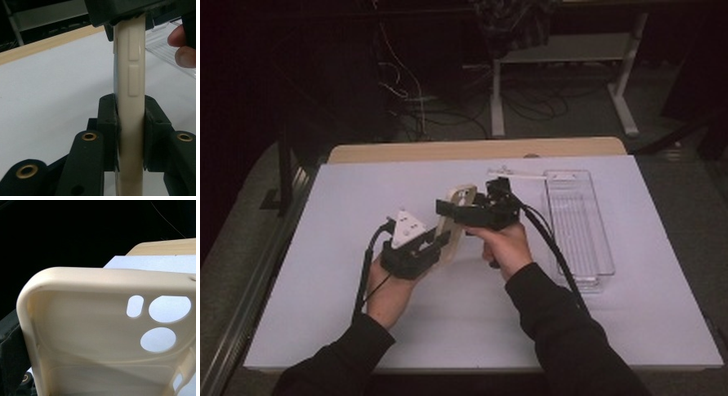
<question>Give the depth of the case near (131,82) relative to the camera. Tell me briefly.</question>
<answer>8.3 centimeters.</answer>
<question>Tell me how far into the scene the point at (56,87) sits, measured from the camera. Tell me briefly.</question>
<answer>Around 29.0 centimeters.</answer>
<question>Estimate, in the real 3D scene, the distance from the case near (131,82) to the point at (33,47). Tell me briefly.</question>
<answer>Around 40.4 centimeters, point to point.</answer>
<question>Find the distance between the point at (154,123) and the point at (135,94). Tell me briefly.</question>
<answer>Roughly 1.7 centimeters in a straight line.</answer>
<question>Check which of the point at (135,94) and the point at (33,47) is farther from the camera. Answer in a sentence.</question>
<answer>It would be the point at (33,47).</answer>
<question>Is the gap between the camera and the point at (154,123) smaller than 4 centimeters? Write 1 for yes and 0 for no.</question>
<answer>0</answer>
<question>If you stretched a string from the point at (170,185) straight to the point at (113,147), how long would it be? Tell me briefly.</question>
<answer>2.8 centimeters</answer>
